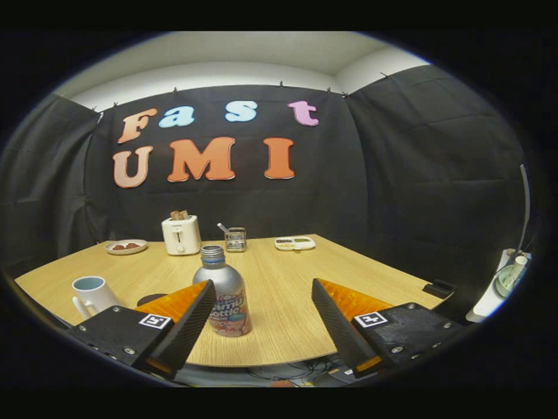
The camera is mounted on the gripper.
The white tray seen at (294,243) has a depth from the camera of 769 mm.
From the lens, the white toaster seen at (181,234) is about 678 mm away.
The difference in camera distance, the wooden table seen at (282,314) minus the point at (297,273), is -203 mm.
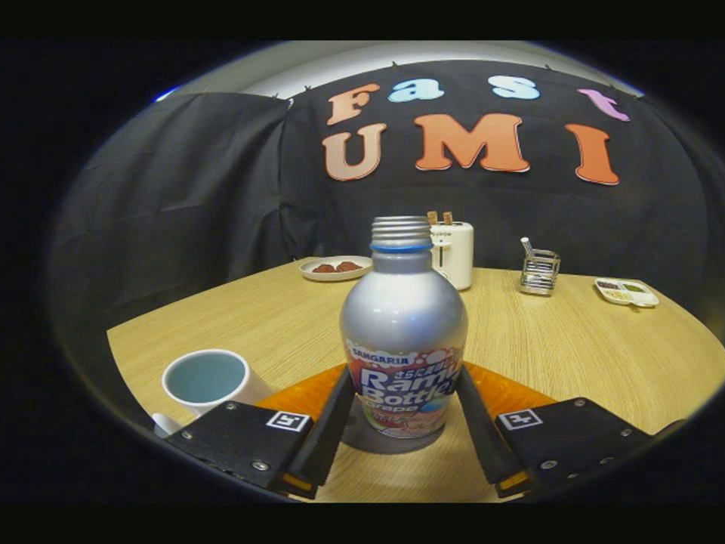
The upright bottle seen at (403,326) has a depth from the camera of 99 mm.
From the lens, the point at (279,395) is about 104 mm away.
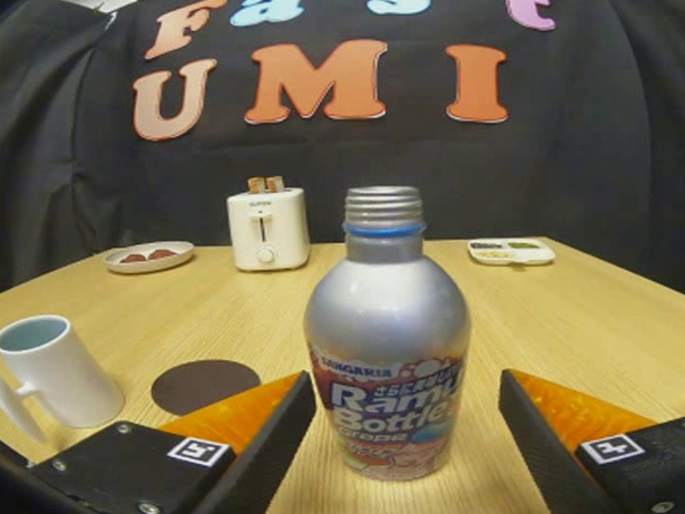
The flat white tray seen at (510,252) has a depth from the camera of 651 mm.
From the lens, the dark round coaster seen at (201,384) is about 295 mm away.
